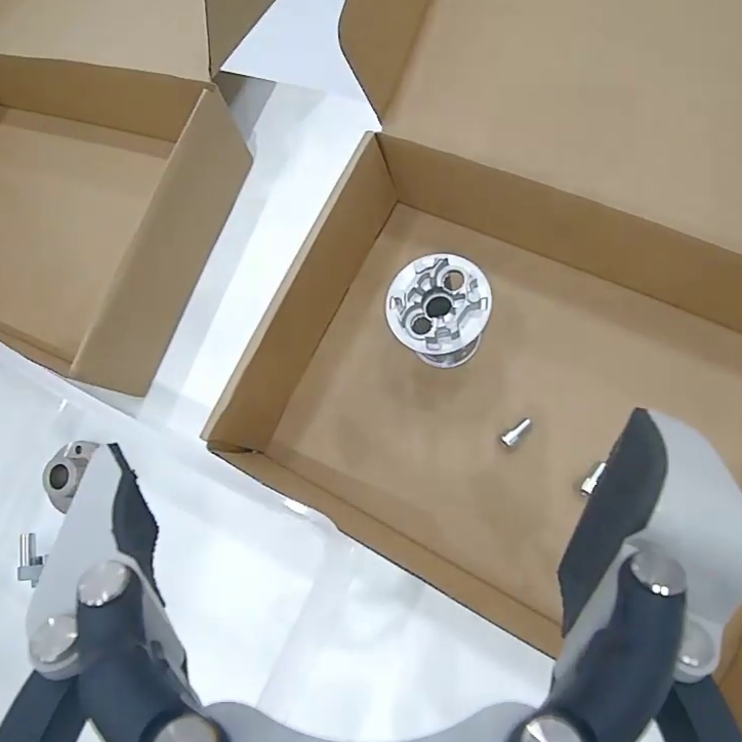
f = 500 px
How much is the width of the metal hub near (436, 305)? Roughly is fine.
That'd be about 6 cm.
